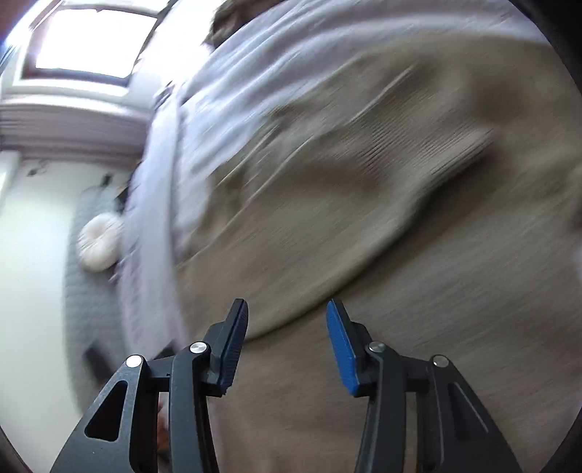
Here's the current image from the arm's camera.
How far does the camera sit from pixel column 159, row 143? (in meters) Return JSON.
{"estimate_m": 0.722}
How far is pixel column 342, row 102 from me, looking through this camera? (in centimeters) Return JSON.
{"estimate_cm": 15.7}
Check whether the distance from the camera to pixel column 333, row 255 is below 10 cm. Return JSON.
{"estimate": false}
